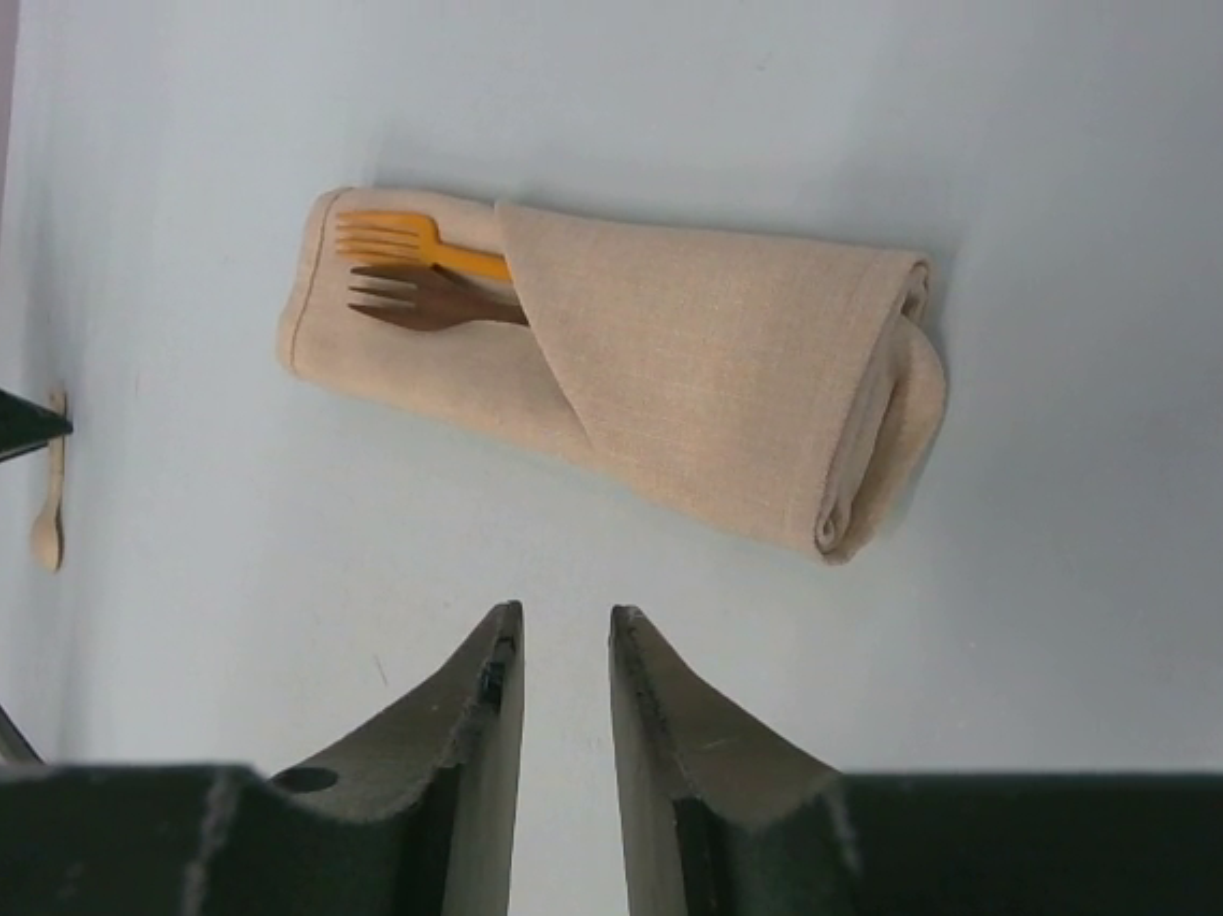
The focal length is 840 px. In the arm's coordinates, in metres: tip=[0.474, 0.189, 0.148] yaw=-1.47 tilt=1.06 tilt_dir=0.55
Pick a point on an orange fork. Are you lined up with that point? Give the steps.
Orange fork: at (392, 231)
Spot straight below the gripper: (827, 581)
Error right in the image ~ -0.160 m
Error up in the image ~ 0.132 m
Image right, in the arm's axes = (cos(yaw), sin(yaw)) = (cos(-1.47), sin(-1.47)) = (0.101, -0.995)
Image up, in the arm's axes = (-sin(yaw), cos(yaw)) = (0.995, 0.101)
Move = error right * image right + error up * image up = -0.160 * (0.101, -0.995) + 0.132 * (0.995, 0.101) = (0.115, 0.173) m
New position = tip + move = (0.474, 0.189) + (0.115, 0.173) = (0.589, 0.362) m
Distance to move = sqrt(0.115**2 + 0.173**2) = 0.208 m
Lined up (within 0.02 m)? 0.208 >= 0.02, so no
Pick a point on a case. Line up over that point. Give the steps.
Case: at (671, 368)
Spot straight below the gripper: (827, 581)
Error right in the image ~ -0.036 m
Error up in the image ~ 0.063 m
Image right, in the arm's axes = (cos(yaw), sin(yaw)) = (cos(-1.47), sin(-1.47)) = (0.101, -0.995)
Image up, in the arm's axes = (-sin(yaw), cos(yaw)) = (0.995, 0.101)
Move = error right * image right + error up * image up = -0.036 * (0.101, -0.995) + 0.063 * (0.995, 0.101) = (0.059, 0.042) m
New position = tip + move = (0.474, 0.189) + (0.059, 0.042) = (0.533, 0.231) m
Distance to move = sqrt(0.059**2 + 0.042**2) = 0.072 m
Lined up to begin with (within 0.02 m)? 0.072 >= 0.02, so no
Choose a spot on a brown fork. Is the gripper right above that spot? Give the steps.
Brown fork: at (413, 302)
Spot straight below the gripper: (827, 581)
Error right in the image ~ -0.150 m
Error up in the image ~ 0.103 m
Image right, in the arm's axes = (cos(yaw), sin(yaw)) = (cos(-1.47), sin(-1.47)) = (0.101, -0.995)
Image up, in the arm's axes = (-sin(yaw), cos(yaw)) = (0.995, 0.101)
Move = error right * image right + error up * image up = -0.150 * (0.101, -0.995) + 0.103 * (0.995, 0.101) = (0.087, 0.160) m
New position = tip + move = (0.474, 0.189) + (0.087, 0.160) = (0.561, 0.349) m
Distance to move = sqrt(0.087**2 + 0.160**2) = 0.182 m
Lined up (within 0.02 m)? 0.182 >= 0.02, so no
